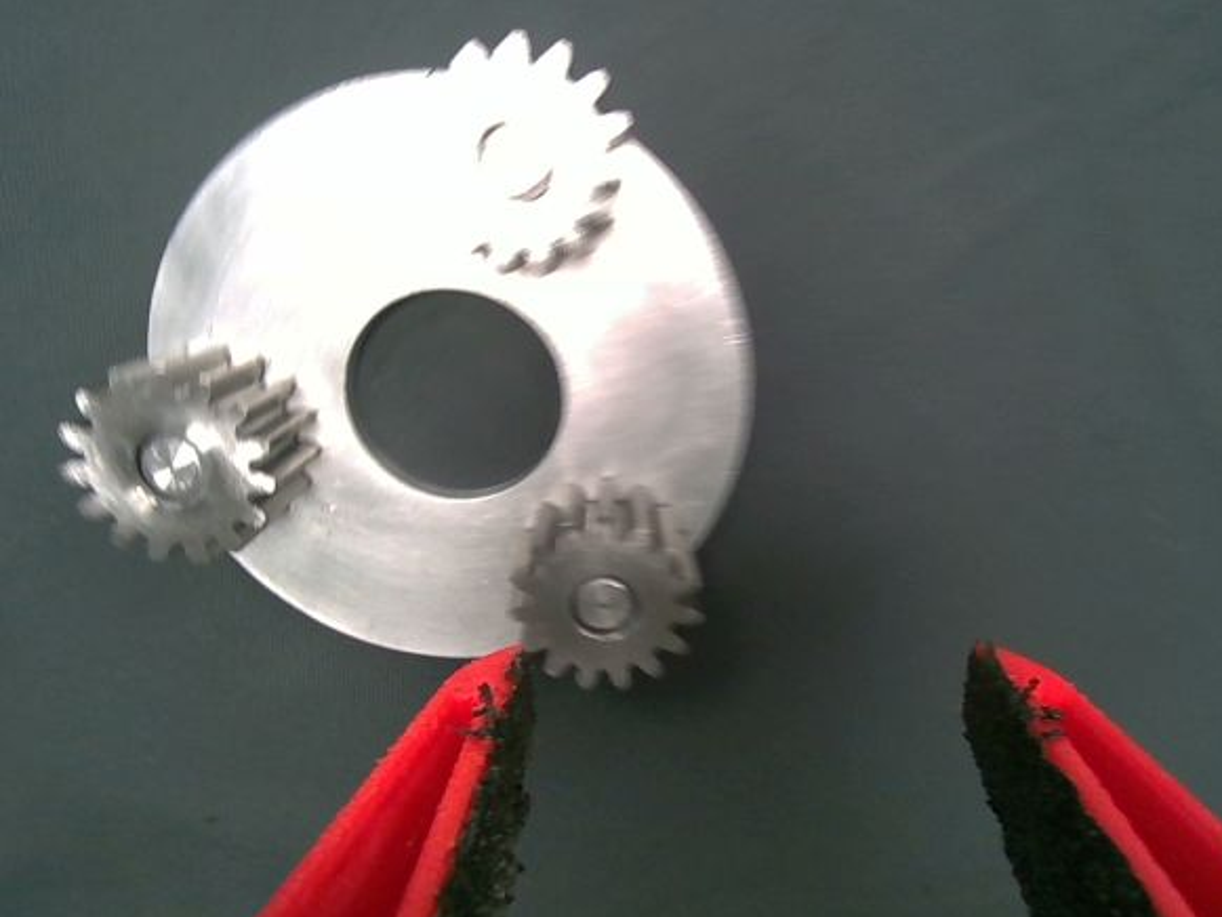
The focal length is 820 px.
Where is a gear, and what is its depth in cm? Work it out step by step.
Pixel: (194, 455)
Edges: (172, 361), (209, 558)
Size in the image = √((209 - 172)² + (558 - 361)²) = 200 px
Physical size ≈ 3.9 cm
Depth = focal length × physical size / size in the image = 820 × 3.9 / 200 = 16.0 cm
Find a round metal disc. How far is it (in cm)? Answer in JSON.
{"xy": [333, 215], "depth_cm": 16.8}
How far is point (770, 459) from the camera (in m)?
0.196
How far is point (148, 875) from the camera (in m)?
0.219
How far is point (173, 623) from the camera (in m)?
0.199
